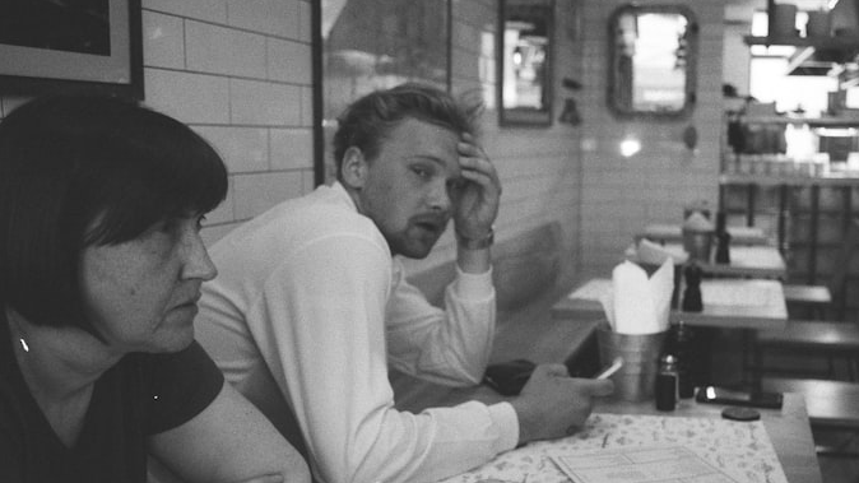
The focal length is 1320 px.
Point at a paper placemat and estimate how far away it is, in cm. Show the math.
Position in the image: (646, 431)
Endpoints: (440, 482), (774, 449)
Apparent size = √((774 - 440)² + (482 - 449)²) = 336 px
True size ≈ 41.8 cm
Depth = focal length × true size / apparent size = 1320 × 41.8 / 336 = 164.2 cm
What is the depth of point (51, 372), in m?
1.24
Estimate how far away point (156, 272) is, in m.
1.23
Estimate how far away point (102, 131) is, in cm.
120.6
